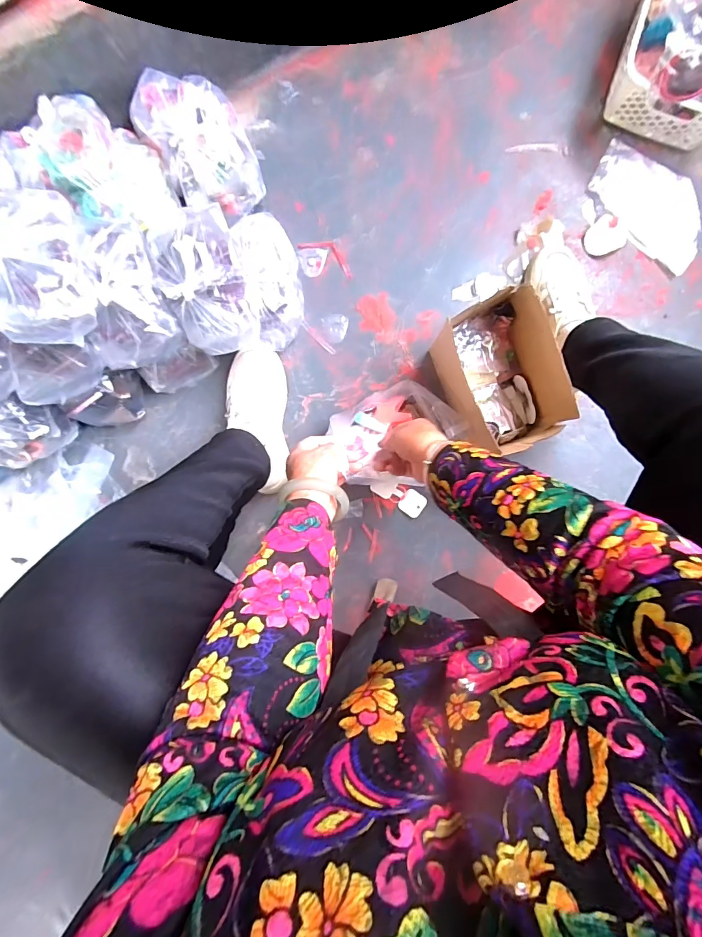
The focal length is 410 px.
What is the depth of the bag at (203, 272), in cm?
54.9
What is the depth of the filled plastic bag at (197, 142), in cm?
60.8
